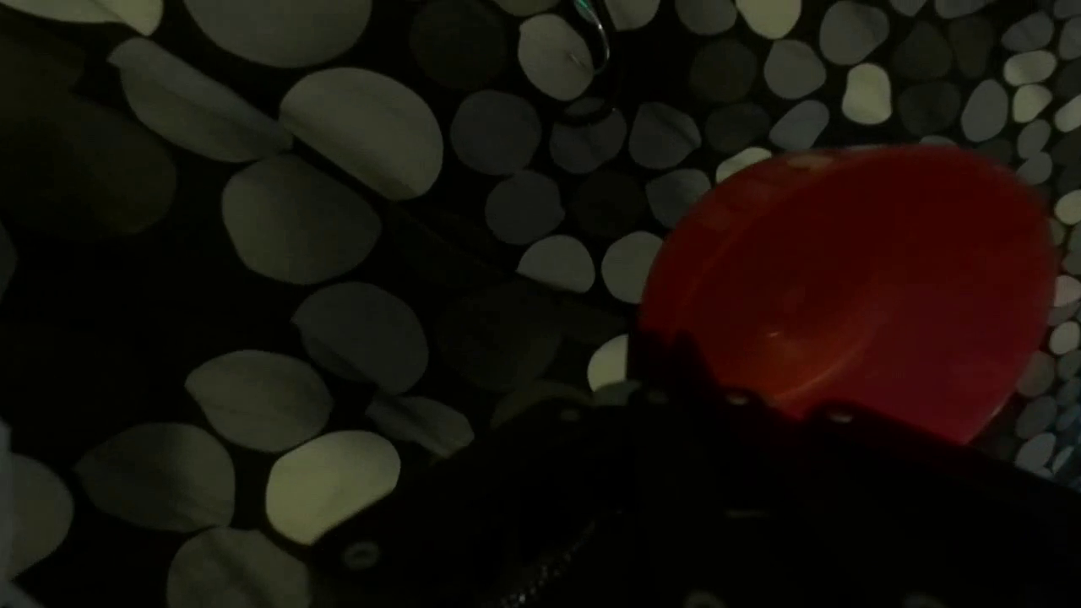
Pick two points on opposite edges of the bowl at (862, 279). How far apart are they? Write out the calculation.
Real span ≈ 10.8 cm
Opposite edges: (660, 250), (1049, 310)
Span in the image = sqrt((1049 - 660)^2 + (310 - 250)^2) = 394 px
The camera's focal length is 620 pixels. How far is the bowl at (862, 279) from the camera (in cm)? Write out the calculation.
Depth = focal length * real span / span in the image = 620 * 10.8 / 394 = 17.0 cm
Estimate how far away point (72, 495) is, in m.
0.387
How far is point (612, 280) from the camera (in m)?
0.422
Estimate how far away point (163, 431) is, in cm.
38.5
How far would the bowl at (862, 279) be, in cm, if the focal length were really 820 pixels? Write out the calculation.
Depth = focal length * real span / span in the image = 820 * 10.8 / 394 = 22.5 cm
